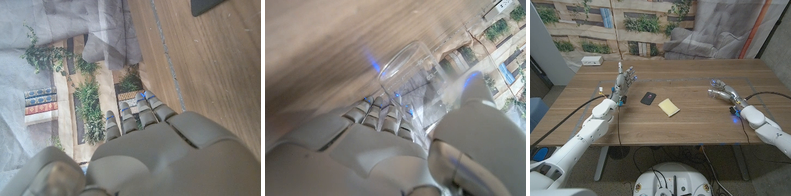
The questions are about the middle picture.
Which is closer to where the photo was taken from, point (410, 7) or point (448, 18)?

Closer: point (410, 7)

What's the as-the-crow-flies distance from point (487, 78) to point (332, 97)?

That's roughly 0.837 m.

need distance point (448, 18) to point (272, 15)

0.172 m

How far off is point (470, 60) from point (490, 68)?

Best guess: 0.134 m.

